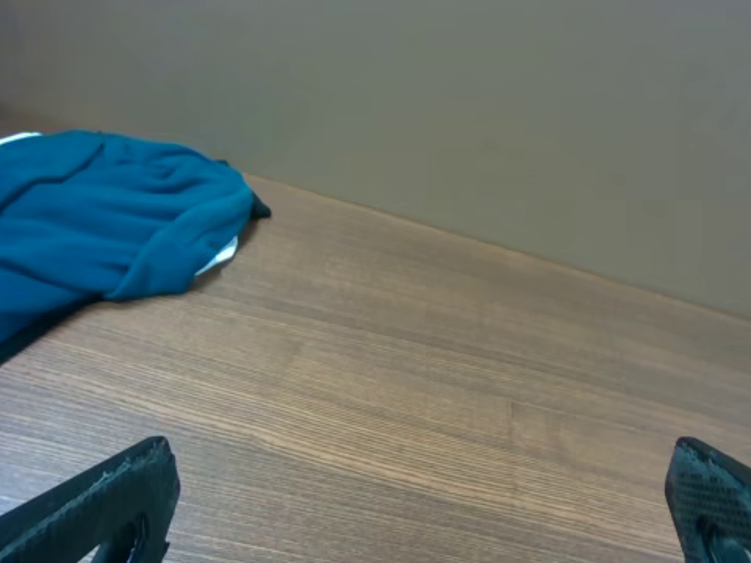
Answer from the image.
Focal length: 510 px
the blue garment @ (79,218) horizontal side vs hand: left
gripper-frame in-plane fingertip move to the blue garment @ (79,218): left 0.253 meters and down 0.047 meters
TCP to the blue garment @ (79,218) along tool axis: 0.279 meters
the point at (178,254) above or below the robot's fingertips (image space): above
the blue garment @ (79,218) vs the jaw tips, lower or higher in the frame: higher
